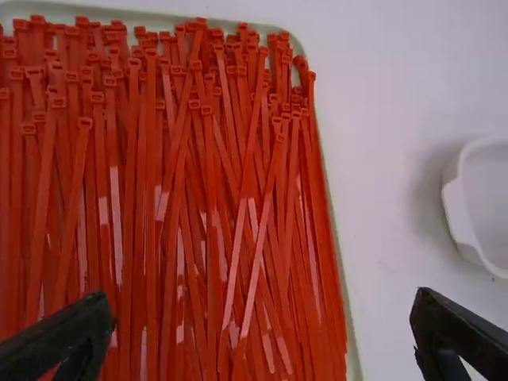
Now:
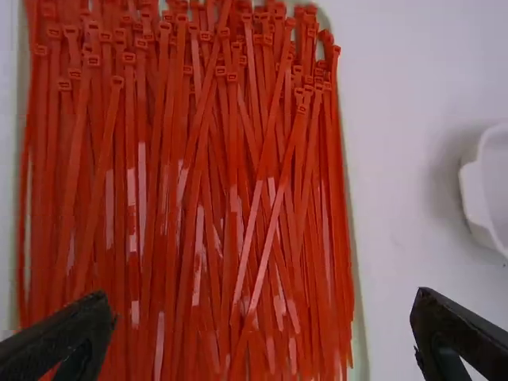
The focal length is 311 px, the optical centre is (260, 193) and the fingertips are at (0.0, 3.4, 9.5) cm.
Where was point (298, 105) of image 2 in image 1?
[277, 133]
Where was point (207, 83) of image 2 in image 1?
[181, 117]
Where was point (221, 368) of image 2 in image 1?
out of view
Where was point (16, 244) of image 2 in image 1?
out of view
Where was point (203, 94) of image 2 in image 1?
[177, 129]
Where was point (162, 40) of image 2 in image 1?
[131, 76]
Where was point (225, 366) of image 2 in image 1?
out of view
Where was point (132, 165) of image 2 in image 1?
[105, 206]
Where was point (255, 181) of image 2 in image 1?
[237, 214]
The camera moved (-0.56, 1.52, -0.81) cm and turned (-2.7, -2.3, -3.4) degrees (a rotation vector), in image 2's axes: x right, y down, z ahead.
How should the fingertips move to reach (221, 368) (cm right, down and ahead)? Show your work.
In image 1: out of view, so can't triangulate
Depth by eye ≈ 23.2 cm
Right of the camera = (x - centre x) × depth / focal length = (221 - 260) × 23.2 / 311 = -2.9 cm
Down from the camera = (y - centre y) × depth / focal length = (368 - 193) × 23.2 / 311 = 13.1 cm
Offset = (right, down, depth) - fingertips = (-2.9, 13.1, 23.2) - (0.0, 3.4, 9.5) = (-2.9, 9.7, 13.7) cm
If I closed now, would that point be between the fingertips? no
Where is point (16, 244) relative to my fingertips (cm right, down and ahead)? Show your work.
In image 1: out of view, so can't triangulate
Depth by eye ≈ 20.8 cm
Right of the camera ≈ -16.6 cm
Down from the camera ≈ 3.5 cm
Offset = (right, down, depth) - fingertips = (-16.6, 3.5, 20.8) - (0.0, 3.4, 9.5) = (-16.6, 0.1, 11.3) cm
If I closed now, would that point be between the fingertips? no
